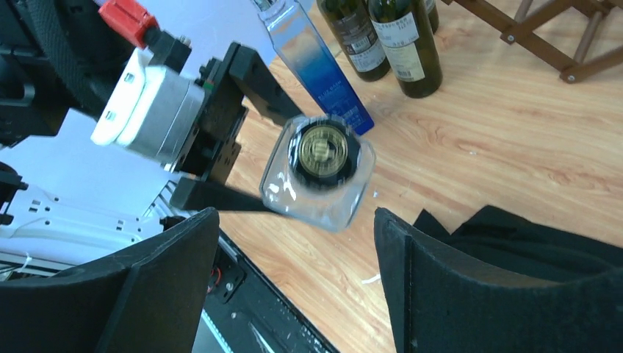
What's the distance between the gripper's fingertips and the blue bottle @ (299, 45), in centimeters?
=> 32.9
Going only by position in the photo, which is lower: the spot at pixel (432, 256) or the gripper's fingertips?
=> the spot at pixel (432, 256)
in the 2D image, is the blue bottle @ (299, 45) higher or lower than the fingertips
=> higher
